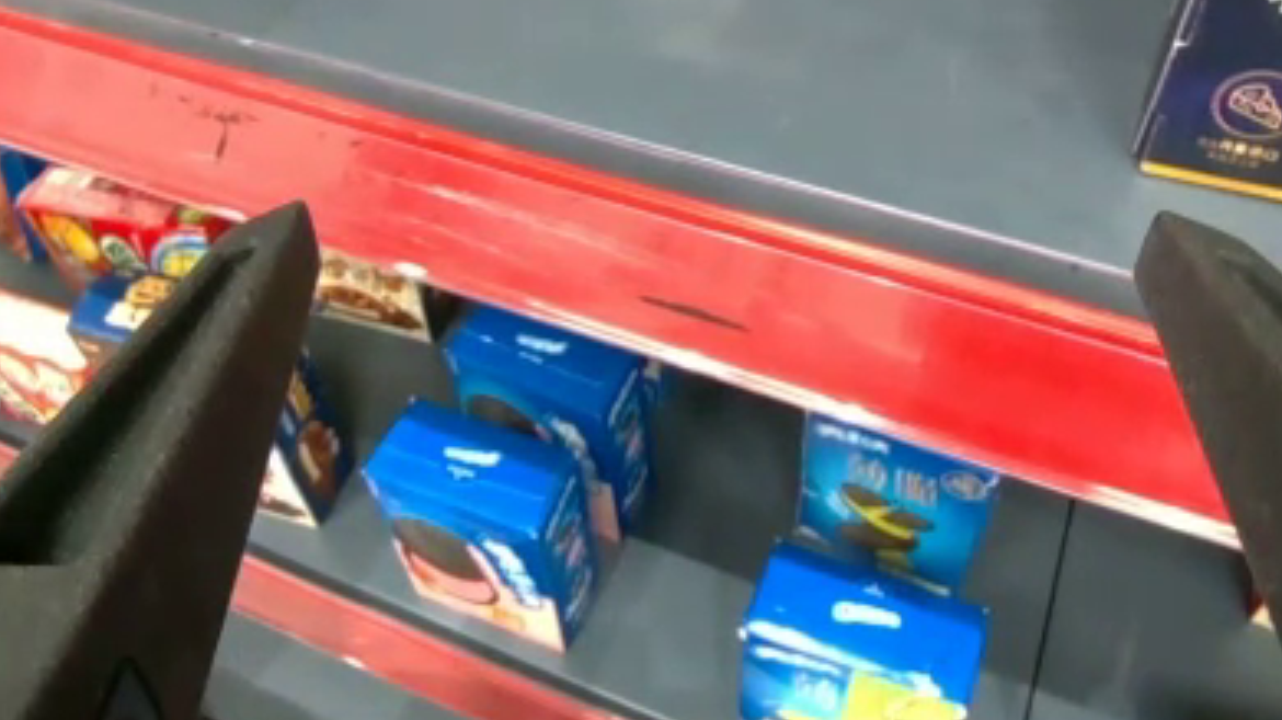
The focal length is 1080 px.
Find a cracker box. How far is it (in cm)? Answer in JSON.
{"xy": [866, 649], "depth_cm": 45.9}
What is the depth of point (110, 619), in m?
0.073
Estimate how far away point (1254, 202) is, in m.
0.233
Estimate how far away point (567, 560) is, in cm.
55.4
